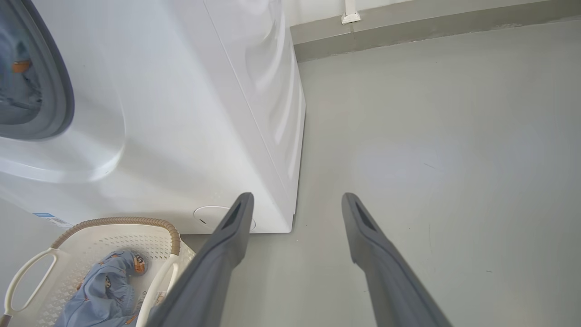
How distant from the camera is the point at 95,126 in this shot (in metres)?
0.26

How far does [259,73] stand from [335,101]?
403 millimetres

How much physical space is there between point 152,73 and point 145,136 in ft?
0.28

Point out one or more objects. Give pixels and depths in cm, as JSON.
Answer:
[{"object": "blue label", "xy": [45, 215], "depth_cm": 46.3}]

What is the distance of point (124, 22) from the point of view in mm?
153

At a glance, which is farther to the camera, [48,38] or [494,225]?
[494,225]

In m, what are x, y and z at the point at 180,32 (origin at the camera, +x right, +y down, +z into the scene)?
(-0.079, -0.093, 0.160)

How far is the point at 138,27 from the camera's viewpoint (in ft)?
0.51

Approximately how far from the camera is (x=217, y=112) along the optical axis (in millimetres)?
209

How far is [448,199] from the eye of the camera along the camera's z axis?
39.9 centimetres

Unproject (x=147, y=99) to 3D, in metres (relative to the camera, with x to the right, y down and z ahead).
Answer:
(-0.131, -0.057, 0.203)

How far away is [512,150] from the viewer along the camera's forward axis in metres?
0.43

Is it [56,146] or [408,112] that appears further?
[408,112]

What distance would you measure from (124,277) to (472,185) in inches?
25.90

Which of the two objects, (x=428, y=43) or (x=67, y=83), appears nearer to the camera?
(x=67, y=83)

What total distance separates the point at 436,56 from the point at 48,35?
862 mm

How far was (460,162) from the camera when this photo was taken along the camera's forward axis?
43.9 cm

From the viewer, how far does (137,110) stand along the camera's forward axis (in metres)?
0.21
